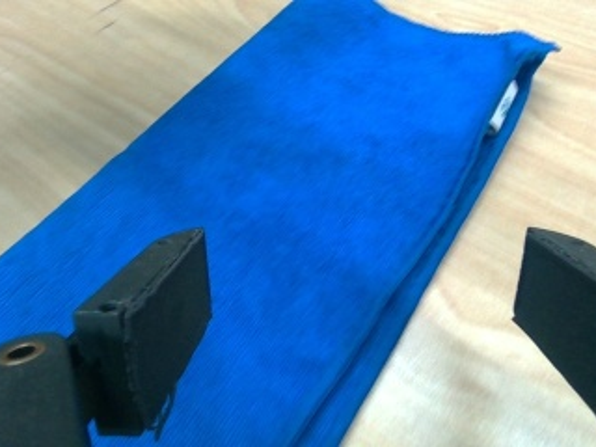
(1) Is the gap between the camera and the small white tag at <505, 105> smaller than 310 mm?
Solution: Yes
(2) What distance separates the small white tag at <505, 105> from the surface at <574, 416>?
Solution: ~120 mm
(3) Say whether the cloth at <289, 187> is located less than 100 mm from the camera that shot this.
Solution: No
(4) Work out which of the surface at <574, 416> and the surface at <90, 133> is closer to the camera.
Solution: The surface at <574, 416>
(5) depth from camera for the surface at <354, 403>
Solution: ~132 mm
